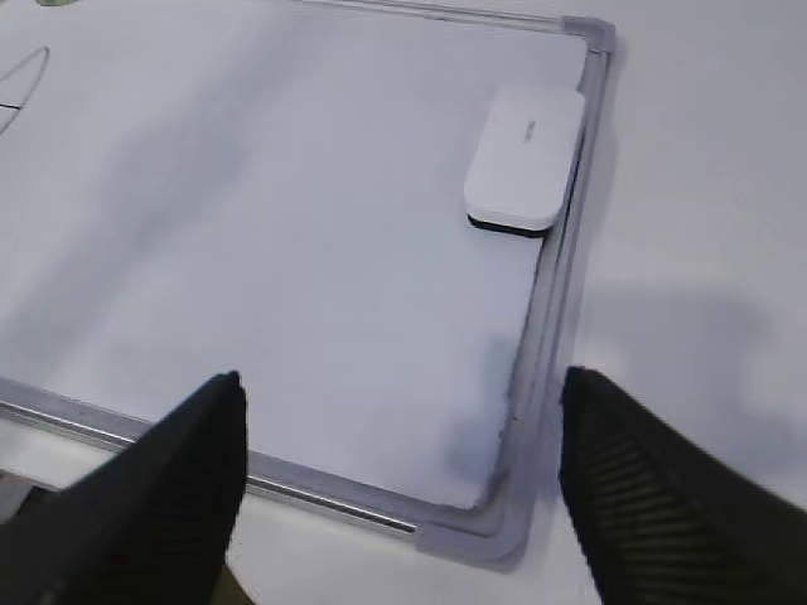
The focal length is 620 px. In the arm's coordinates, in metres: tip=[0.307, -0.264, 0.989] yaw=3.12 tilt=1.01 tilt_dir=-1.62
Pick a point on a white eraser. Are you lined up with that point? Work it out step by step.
White eraser: at (517, 182)
Spot straight below the gripper: (377, 573)
Gap right in the picture ≈ 0.086 m
Gap up in the picture ≈ 0.220 m
Picture right, in the arm's axes = (cos(yaw), sin(yaw)) = (cos(3.12), sin(3.12)) = (-1.000, 0.022)
Picture up, in the arm's axes = (-sin(yaw), cos(yaw)) = (-0.022, -1.000)
Move = gap right × picture right + gap up × picture up = 0.086 × (-1.000, 0.022) + 0.220 × (-0.022, -1.000) = (-0.091, -0.218) m
Target = tip + move = (0.307, -0.264) + (-0.091, -0.218) = (0.216, -0.482) m
Length of the move = √((-0.091)² + (-0.218)²) = 0.236 m
Lined up (within 0.02 m)? 0.236 ≥ 0.02, so no
